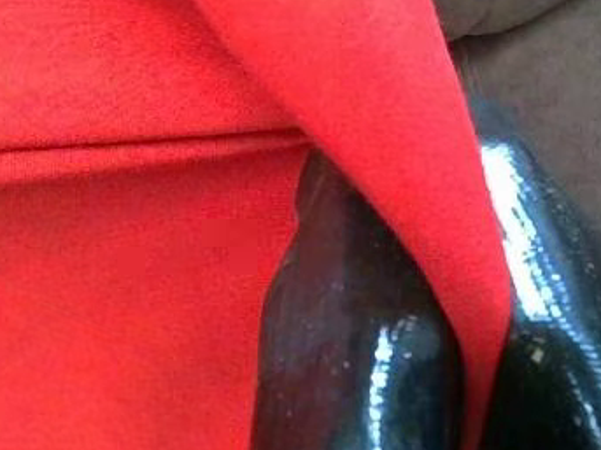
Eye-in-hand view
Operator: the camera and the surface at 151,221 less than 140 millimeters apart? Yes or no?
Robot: yes
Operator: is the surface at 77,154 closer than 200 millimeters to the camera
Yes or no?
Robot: yes
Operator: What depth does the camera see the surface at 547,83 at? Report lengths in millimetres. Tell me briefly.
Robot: I'd say 320 millimeters.
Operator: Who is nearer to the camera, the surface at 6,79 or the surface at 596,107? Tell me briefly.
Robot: The nearer one is the surface at 6,79.
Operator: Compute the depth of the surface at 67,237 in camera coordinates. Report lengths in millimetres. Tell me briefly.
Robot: About 105 millimeters.
